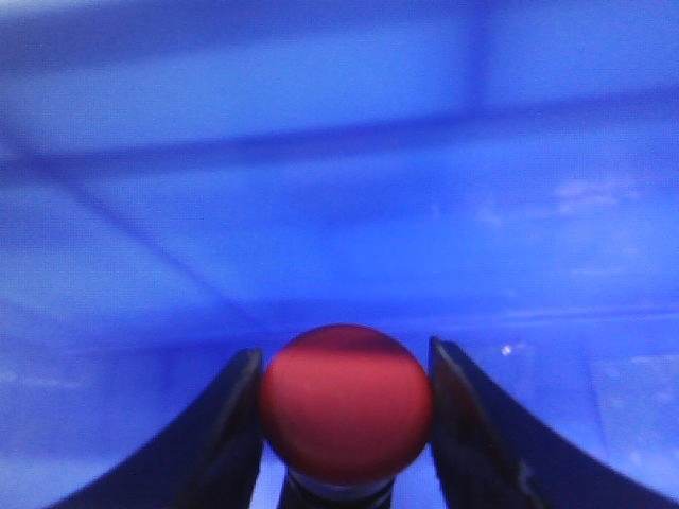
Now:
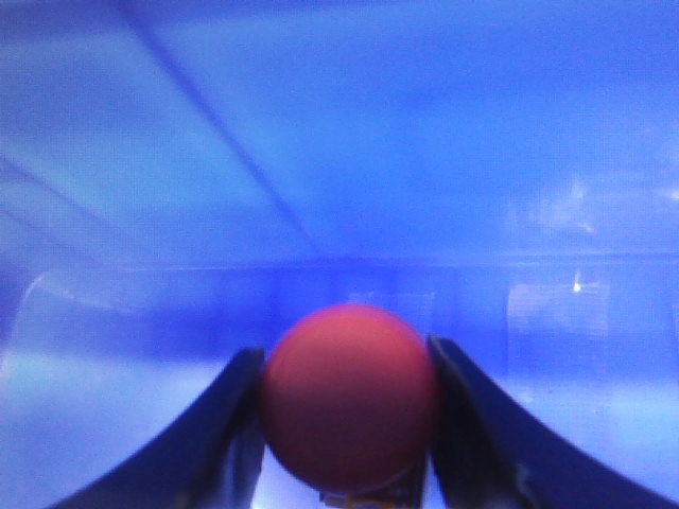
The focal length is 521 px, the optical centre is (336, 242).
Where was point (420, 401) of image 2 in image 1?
moved
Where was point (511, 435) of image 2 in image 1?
on the gripper
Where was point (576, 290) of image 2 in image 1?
[506, 352]
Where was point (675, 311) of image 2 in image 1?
[595, 368]
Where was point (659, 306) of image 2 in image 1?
[580, 365]
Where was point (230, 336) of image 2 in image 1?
hidden
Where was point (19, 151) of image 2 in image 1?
out of view
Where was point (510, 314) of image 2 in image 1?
hidden
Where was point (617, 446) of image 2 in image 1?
hidden
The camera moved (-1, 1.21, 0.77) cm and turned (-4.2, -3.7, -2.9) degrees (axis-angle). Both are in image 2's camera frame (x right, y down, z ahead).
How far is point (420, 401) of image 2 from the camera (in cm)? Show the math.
In image 1: it moved, so can't triangulate
Depth ~ 9.6 cm
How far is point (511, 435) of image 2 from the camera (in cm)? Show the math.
In image 1: it moves with the camera, so can't triangulate
Depth ~ 7.7 cm
